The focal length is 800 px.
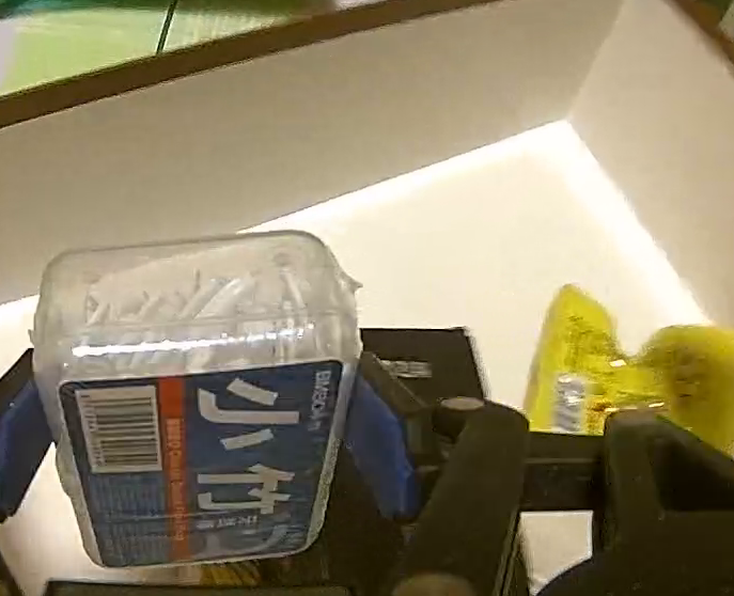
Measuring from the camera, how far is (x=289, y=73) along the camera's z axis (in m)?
0.274

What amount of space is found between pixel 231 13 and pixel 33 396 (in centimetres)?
34.9

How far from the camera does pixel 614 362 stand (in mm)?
342

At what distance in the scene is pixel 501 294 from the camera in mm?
363

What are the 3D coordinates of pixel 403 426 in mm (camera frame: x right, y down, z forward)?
(6, 18, 113)

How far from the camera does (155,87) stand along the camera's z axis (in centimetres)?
24.6

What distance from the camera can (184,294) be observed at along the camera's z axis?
0.122 m

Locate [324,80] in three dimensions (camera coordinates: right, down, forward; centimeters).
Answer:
(-1.5, -8.1, 28.9)

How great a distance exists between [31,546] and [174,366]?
191mm

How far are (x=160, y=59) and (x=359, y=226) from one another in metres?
0.146

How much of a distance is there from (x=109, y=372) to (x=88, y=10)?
13.67 inches

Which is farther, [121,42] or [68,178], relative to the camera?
[121,42]

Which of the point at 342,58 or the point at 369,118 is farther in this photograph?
the point at 369,118

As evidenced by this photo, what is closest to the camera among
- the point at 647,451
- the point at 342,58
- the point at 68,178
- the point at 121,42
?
the point at 647,451

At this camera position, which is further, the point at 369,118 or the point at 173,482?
the point at 369,118

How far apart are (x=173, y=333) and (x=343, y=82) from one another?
0.656 feet

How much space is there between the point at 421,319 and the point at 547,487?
0.246 m

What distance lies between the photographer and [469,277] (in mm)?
364

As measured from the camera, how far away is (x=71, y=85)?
229mm

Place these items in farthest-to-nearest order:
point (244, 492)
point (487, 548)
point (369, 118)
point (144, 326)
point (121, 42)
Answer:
point (121, 42) → point (369, 118) → point (244, 492) → point (144, 326) → point (487, 548)

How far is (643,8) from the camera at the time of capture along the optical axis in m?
0.344

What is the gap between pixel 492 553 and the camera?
0.075 m

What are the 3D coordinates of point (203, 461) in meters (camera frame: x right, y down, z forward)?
(-0.026, 0.028, 0.130)
